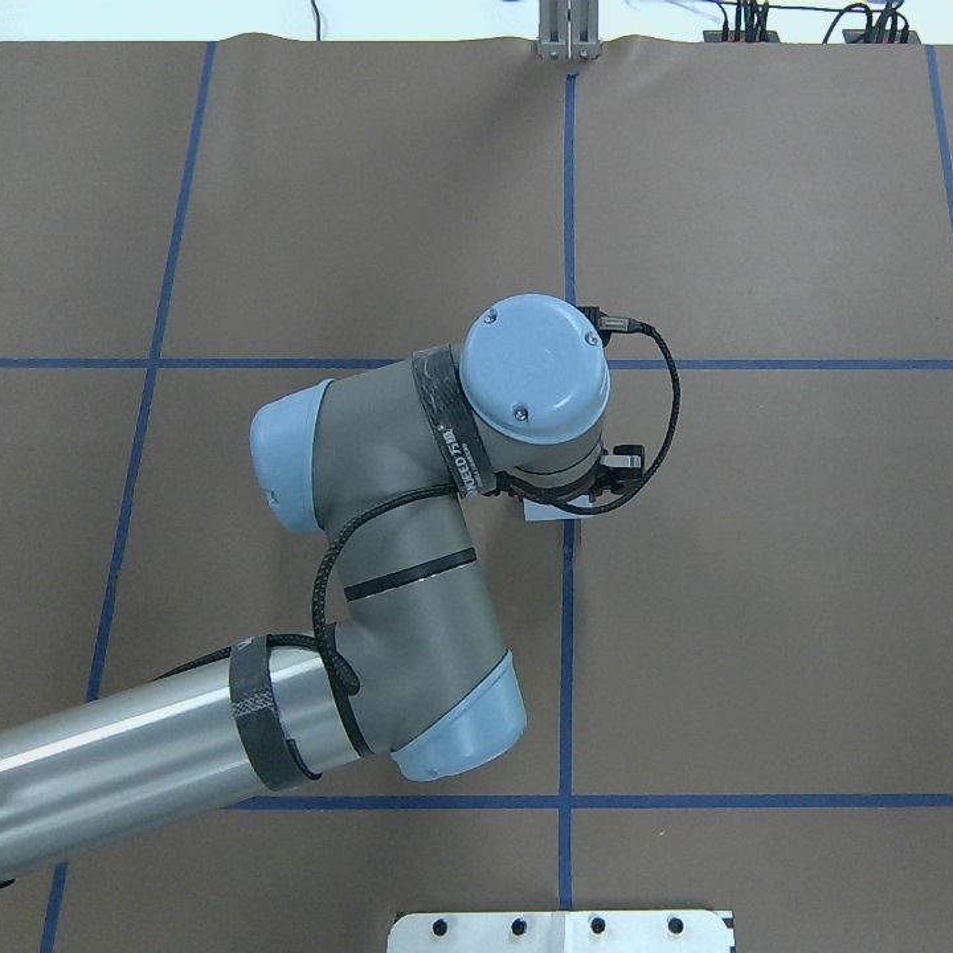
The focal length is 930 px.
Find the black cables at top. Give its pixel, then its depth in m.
(741, 23), 1.135 m
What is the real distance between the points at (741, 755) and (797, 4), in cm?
96.4
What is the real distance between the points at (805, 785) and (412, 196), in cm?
69.1
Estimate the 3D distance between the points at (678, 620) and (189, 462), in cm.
47.2
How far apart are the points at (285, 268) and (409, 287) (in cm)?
12.8
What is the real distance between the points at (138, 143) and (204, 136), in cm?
7.0
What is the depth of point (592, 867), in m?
0.739
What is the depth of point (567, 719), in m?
0.781
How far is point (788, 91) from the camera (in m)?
1.026
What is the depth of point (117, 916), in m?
0.719
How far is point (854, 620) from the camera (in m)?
0.816
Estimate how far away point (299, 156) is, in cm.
98.1
